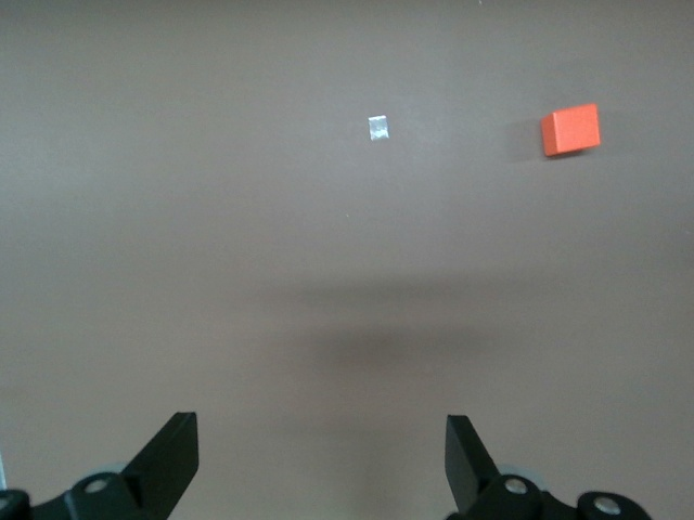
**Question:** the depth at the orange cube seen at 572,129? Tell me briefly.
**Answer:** Maybe 19.6 inches.

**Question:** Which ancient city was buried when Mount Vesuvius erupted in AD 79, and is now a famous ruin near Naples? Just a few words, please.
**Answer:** Pompeii

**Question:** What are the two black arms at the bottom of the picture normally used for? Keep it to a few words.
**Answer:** Gripping and holding objects

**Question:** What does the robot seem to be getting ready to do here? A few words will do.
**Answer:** Possibly pick up a block

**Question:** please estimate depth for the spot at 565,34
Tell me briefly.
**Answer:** Roughly 20.6 inches.

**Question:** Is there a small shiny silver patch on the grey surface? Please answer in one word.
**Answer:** Yes

